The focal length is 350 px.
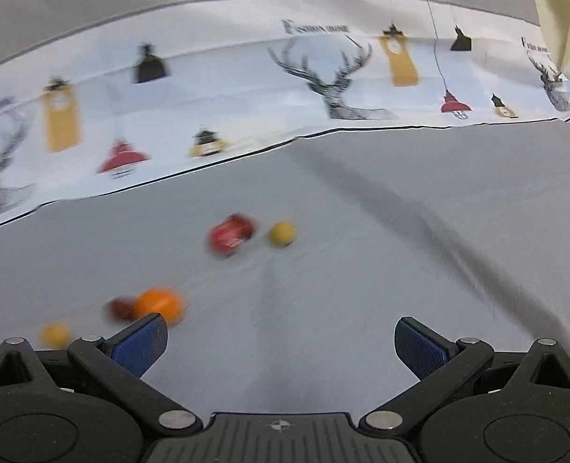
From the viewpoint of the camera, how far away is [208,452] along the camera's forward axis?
48 millimetres

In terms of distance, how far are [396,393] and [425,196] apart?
24.8 cm

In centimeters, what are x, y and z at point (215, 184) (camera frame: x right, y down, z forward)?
(-8.9, -6.0, 44.3)

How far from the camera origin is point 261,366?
25.5 centimetres

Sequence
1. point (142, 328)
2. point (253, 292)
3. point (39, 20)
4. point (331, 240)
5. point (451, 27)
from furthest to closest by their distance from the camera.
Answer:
point (451, 27), point (39, 20), point (331, 240), point (253, 292), point (142, 328)

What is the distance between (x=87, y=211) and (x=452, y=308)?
1.455 ft

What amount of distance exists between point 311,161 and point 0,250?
45.1 centimetres

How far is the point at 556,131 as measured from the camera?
56.7cm

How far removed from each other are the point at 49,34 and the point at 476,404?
675 millimetres

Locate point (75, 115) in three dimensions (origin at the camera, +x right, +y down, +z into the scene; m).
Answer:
(-0.345, -0.192, 0.484)

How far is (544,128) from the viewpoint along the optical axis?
1.878 ft

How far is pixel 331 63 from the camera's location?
0.567m

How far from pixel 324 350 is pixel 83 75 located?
0.545 m

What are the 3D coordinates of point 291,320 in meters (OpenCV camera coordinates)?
(0.005, 0.074, 0.286)

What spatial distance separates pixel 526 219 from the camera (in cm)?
36.1

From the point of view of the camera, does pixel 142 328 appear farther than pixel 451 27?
No

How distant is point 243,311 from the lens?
296 mm

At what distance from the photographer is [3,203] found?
0.431 m

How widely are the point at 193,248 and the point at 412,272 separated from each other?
221mm

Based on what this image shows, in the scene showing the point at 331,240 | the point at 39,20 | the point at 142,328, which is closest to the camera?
the point at 142,328

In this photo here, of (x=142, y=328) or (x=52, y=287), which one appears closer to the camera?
(x=142, y=328)

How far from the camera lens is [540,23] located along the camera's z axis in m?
0.627

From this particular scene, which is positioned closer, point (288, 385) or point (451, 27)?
point (288, 385)
